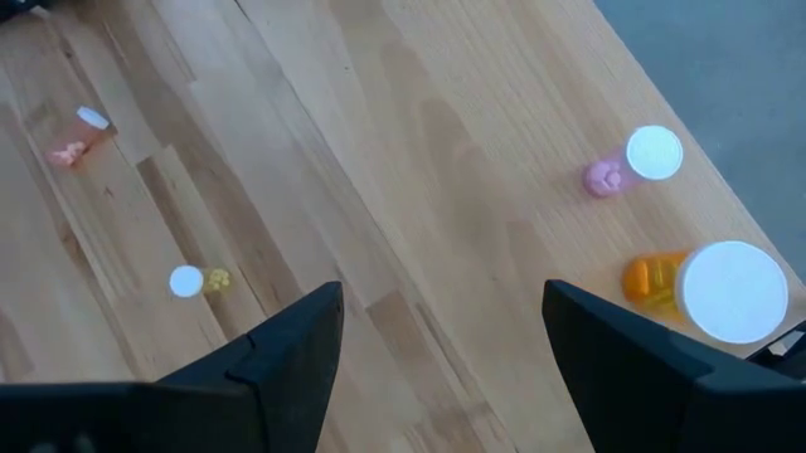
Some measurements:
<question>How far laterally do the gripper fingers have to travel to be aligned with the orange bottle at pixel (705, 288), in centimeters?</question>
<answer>Right by 12.1cm</answer>
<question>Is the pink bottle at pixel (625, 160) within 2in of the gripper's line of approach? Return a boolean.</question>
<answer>False</answer>
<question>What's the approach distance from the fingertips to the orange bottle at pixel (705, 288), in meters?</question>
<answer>About 0.065m</answer>
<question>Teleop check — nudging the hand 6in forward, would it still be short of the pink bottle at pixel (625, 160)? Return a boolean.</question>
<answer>False</answer>
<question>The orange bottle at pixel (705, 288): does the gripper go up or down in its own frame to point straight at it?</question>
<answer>Down</answer>
